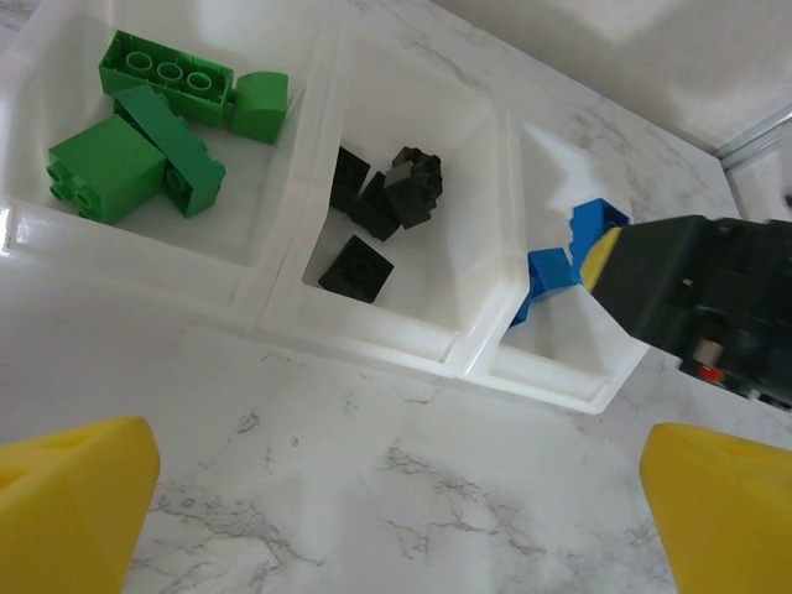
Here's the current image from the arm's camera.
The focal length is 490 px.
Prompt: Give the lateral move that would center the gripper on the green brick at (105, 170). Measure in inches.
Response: 5.5 to the left

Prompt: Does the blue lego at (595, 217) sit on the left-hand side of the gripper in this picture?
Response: no

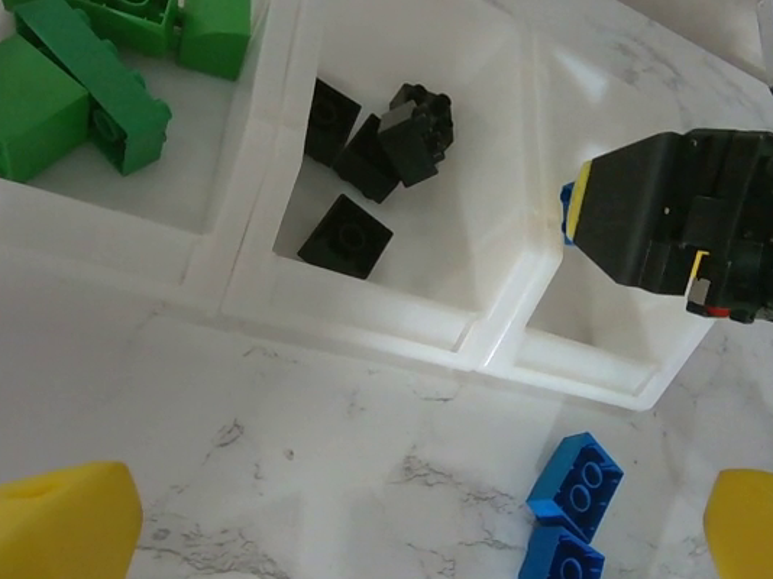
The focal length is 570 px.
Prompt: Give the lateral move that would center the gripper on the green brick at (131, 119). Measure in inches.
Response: 4.6 to the left

